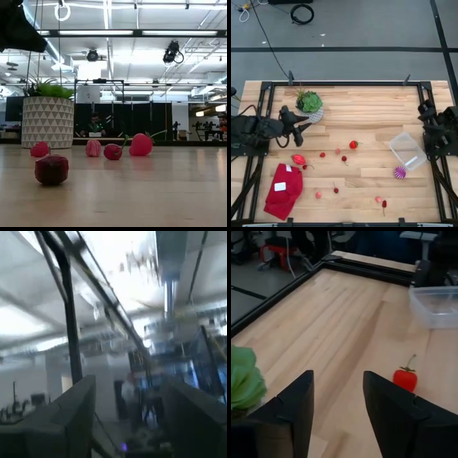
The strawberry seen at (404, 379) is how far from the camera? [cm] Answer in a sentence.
Its depth is about 35.4 centimeters.
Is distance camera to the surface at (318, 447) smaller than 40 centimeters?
Yep.
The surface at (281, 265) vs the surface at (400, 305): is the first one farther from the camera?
Yep.
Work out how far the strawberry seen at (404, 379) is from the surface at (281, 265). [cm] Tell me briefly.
~289.3 centimeters
